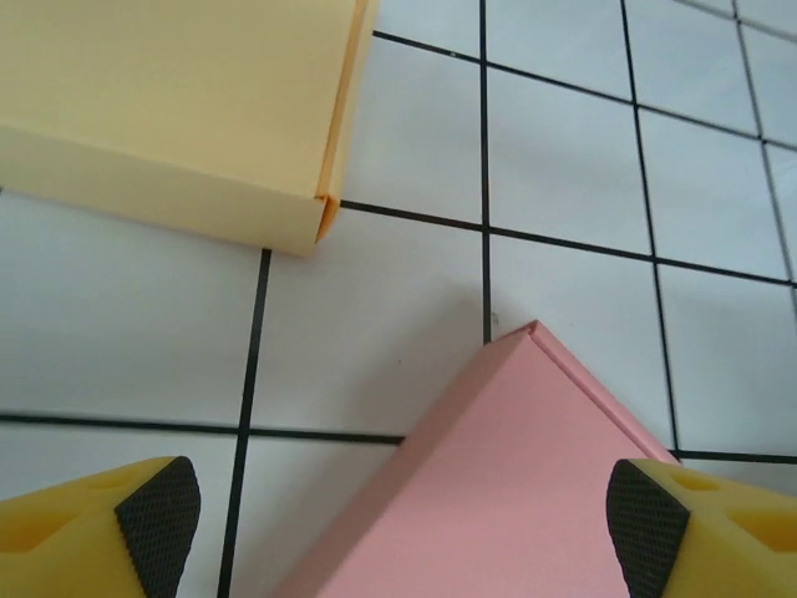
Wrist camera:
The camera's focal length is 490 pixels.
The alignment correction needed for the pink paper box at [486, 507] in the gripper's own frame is 28 millimetres to the right and 59 millimetres down.
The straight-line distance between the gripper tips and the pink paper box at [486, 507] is 80 millimetres.
